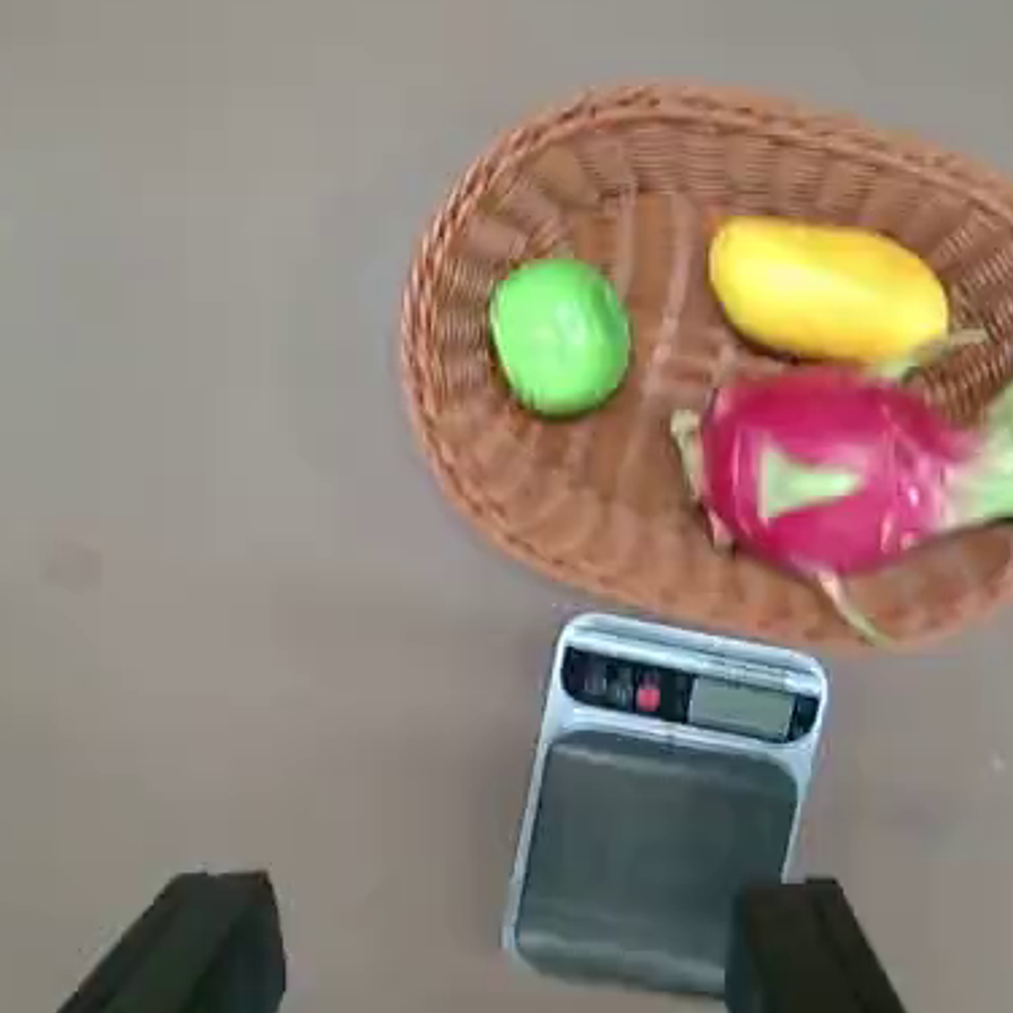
Input: Once the image is turned upside down by a half-turn rotation, is the green apple on the left or right of the pink dragon fruit at pixel <823, 467>?
Output: right
Input: If the green apple were moved slightly rightward in the frame, would it get farther from the pink dragon fruit at pixel <823, 467> in the image?
Output: no
Input: Which half of the picture would contain the part of the white electronic scale at pixel <677, 736>, left or right, after a flip that keeps the left and right edges where they are?
Output: right
